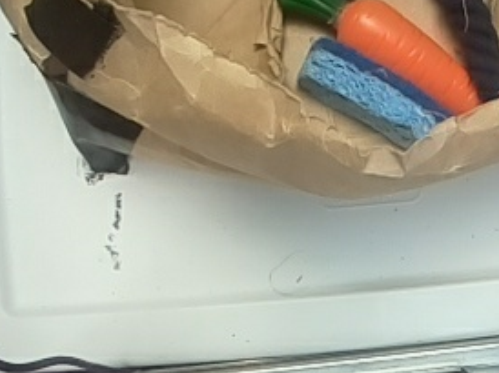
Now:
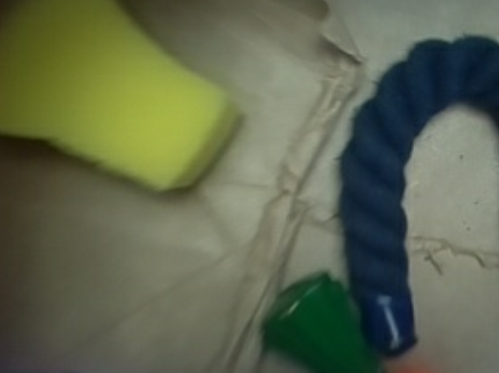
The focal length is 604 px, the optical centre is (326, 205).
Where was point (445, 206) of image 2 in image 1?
out of view
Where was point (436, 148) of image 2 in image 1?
out of view
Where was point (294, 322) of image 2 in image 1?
out of view
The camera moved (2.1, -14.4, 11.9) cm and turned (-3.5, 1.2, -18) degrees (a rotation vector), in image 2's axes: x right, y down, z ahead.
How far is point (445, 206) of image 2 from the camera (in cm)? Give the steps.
In image 1: out of view, so can't triangulate
Depth ≈ 16.5 cm
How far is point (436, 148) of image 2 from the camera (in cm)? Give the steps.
In image 1: out of view, so can't triangulate
Depth ≈ 16.4 cm
